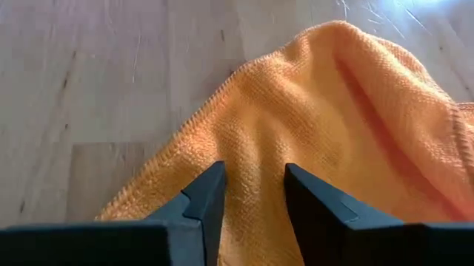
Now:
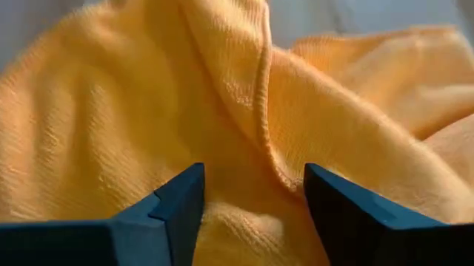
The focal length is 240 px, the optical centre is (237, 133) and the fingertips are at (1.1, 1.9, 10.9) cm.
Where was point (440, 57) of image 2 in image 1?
out of view
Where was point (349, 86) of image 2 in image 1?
out of view
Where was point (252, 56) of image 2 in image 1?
[444, 117]
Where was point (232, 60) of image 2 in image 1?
[426, 121]
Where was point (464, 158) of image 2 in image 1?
out of view
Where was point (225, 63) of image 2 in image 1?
[418, 122]
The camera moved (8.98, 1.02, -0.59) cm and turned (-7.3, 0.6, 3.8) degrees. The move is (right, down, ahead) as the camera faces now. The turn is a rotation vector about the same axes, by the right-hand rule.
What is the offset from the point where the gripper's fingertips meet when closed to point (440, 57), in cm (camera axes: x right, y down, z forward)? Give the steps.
Match in image 1: out of view, so can't triangulate
Depth ~ 15.2 cm
Right of the camera ~ 13.0 cm
Down from the camera ~ -4.9 cm
From the fingertips = (right, down, depth) - fingertips = (13.0, -4.9, 15.2) - (1.1, 1.9, 10.9) = (11.9, -6.8, 4.3) cm
If I closed now, would that point be between the fingertips? no
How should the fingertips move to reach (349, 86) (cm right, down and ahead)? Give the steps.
Match in image 1: out of view, so can't triangulate
Depth ~ 14.0 cm
Right of the camera = (x - centre x) * depth / focal length = (349 - 237) * 14.0 / 240 = 6.5 cm
Down from the camera = (y - centre y) * depth / focal length = (86 - 133) * 14.0 / 240 = -2.7 cm
From the fingertips = (right, down, depth) - fingertips = (6.5, -2.7, 14.0) - (1.1, 1.9, 10.9) = (5.4, -4.6, 3.1) cm
If I closed now, would that point be between the fingertips? no
